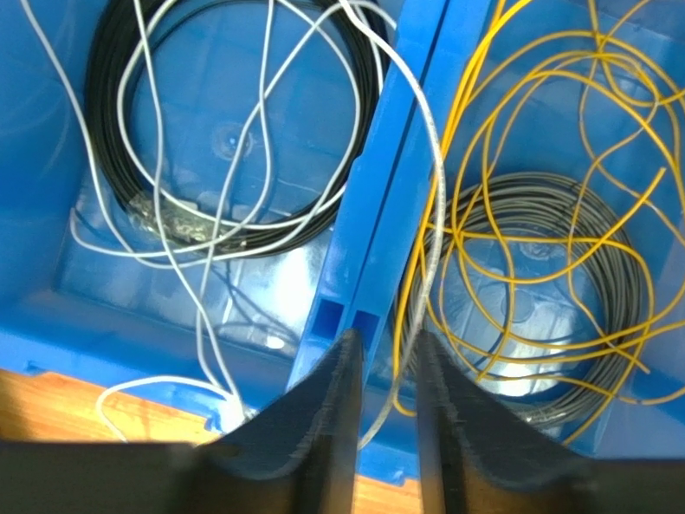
Input: Give me the depth of point x=449, y=175. [millimeters] No need to be exact. Leave out the unit.
Output: 252
Input: Give an estimate of the distance between point x=449, y=175 and point x=151, y=407. [millimeters] No need to be exact. Leave out the unit.
Output: 182
Input: What's the z-distance of point x=58, y=176 from the camera, in millimeters? No need to be exact. Leave out the unit.
Output: 256
Input: please estimate depth for point x=228, y=411
[millimeters] No need to be exact. Leave out the unit.
Output: 224
Input: Quick one: depth of point x=152, y=109, in millimeters? No need to be exact. Leave out the unit.
Output: 271
Input: Can you estimate how far point x=58, y=176 is from point x=228, y=411, in millimeters? No need to be exact. Leave out the unit.
Output: 128
